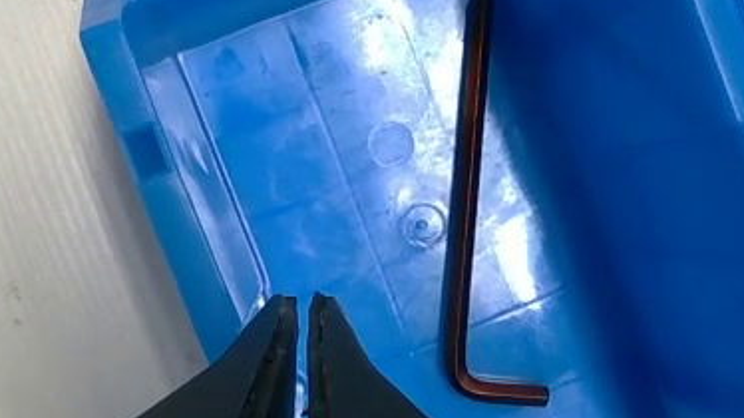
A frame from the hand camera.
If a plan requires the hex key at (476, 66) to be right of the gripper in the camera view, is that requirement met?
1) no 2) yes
2) yes
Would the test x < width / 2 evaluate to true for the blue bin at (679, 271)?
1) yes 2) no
2) no
